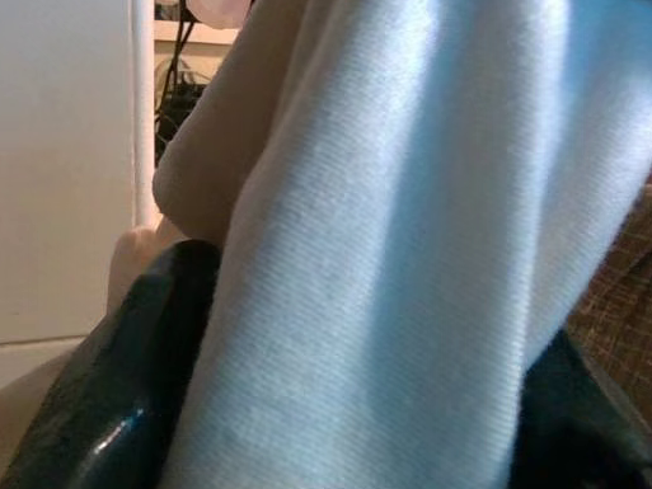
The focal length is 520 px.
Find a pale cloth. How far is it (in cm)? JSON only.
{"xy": [365, 227], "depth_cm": 5.6}
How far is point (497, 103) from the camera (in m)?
0.059
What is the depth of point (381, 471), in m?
0.054
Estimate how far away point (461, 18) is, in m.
0.060
